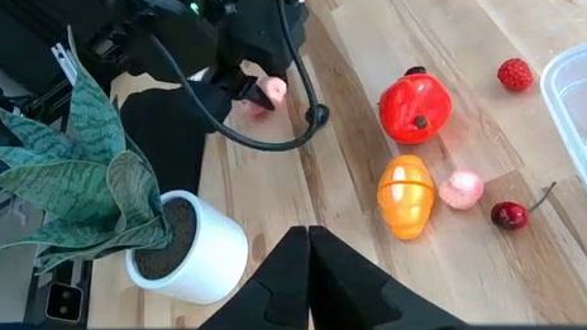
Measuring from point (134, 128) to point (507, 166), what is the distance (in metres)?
0.469

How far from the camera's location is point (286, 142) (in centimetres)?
43.0

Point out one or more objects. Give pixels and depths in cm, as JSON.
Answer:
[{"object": "red cherry", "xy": [511, 213], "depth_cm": 29.9}, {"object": "strawberry", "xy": [514, 75], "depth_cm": 34.9}, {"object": "red tomato", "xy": [415, 106], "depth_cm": 35.0}]

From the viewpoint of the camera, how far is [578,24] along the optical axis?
1.190 ft

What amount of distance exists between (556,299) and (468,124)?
0.154m

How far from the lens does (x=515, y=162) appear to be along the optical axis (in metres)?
0.332

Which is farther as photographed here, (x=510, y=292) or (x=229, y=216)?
(x=229, y=216)

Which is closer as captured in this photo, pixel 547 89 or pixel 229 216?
pixel 547 89

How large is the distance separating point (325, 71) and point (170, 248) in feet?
0.868

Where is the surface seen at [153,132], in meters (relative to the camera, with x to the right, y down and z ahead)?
(-0.195, -0.046, 0.563)

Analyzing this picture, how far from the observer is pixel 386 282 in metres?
0.073

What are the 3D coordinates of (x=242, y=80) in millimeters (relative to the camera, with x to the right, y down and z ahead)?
(-46, -75, 367)

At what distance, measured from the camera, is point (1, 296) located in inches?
83.29

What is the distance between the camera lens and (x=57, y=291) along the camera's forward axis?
467 mm

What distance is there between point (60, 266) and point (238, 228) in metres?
0.257

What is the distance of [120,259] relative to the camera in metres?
0.501

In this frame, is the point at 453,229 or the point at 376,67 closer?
the point at 453,229

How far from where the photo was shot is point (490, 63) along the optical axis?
385mm
